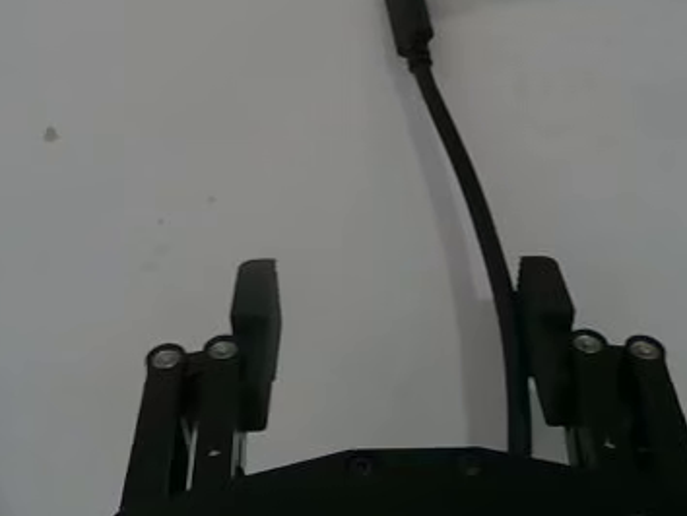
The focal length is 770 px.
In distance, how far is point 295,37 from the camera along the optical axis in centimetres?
23.5

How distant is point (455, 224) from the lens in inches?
7.86

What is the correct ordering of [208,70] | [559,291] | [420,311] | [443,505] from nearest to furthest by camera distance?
[443,505], [559,291], [420,311], [208,70]

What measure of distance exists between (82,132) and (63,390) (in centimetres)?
8.4

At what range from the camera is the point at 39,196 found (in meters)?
0.25

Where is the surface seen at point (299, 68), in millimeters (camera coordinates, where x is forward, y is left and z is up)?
(231, 13, 58)

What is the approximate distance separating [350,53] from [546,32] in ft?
0.19

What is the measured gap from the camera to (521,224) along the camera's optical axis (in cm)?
19.3

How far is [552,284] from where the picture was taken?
0.16 m

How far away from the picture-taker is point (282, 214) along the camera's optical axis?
218mm

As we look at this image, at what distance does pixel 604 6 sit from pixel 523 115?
39 mm

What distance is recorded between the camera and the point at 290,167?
0.22m

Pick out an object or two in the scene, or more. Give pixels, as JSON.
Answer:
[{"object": "data cable", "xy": [468, 185]}]

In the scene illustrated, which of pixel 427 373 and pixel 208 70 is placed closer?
pixel 427 373

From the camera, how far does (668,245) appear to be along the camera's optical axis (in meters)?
0.18

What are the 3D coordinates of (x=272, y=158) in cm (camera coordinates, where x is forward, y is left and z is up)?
(22.5, 2.1, 3.0)

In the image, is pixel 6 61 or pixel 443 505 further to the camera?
pixel 6 61

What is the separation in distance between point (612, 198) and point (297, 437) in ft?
0.32
